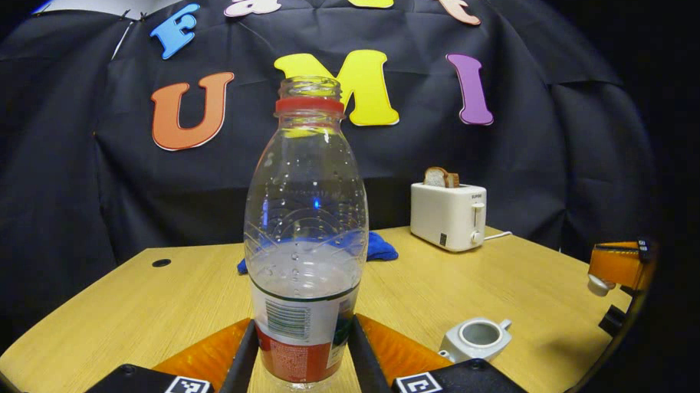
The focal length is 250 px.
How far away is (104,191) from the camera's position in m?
0.50

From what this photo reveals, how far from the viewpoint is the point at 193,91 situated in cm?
59.1

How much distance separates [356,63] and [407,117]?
10.07 inches

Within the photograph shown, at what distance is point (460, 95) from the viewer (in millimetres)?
745

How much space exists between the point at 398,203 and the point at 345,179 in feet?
2.19

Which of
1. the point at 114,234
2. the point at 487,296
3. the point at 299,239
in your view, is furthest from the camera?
the point at 114,234

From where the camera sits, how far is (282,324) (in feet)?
0.32

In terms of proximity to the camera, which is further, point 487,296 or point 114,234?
point 114,234

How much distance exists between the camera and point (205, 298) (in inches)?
12.24

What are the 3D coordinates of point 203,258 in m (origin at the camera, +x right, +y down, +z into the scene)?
(-0.345, 0.164, 0.488)

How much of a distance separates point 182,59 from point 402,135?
31.60 inches

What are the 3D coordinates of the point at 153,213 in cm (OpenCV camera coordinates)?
(-59.6, 4.3, 57.4)

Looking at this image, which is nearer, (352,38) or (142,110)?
(142,110)

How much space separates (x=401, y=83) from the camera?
72.4 centimetres

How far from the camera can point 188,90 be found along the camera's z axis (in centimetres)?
58.6

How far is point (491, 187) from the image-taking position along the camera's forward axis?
0.78m

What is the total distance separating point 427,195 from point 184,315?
56.0 centimetres

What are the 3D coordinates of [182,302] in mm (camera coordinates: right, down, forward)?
(-261, 189, 285)

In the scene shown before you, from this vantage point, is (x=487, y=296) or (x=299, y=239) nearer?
(x=299, y=239)

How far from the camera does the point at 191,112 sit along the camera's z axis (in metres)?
0.59

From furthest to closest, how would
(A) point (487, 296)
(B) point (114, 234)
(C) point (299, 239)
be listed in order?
(B) point (114, 234) → (A) point (487, 296) → (C) point (299, 239)

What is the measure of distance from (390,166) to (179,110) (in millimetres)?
685

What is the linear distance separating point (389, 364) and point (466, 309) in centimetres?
27.3
